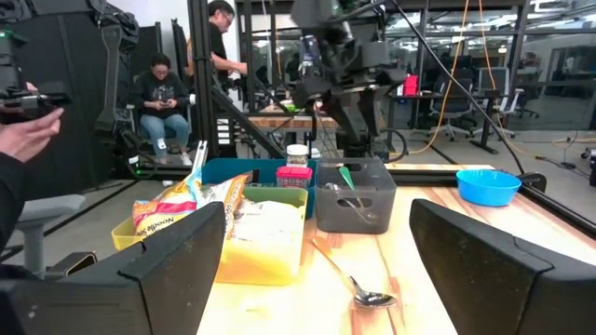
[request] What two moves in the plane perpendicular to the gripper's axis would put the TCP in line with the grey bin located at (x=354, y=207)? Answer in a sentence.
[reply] You'd move 8.2 centimetres to the right and 17.8 centimetres down.
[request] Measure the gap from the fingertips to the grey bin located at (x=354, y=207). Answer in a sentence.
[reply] The gap is 39.2 centimetres.
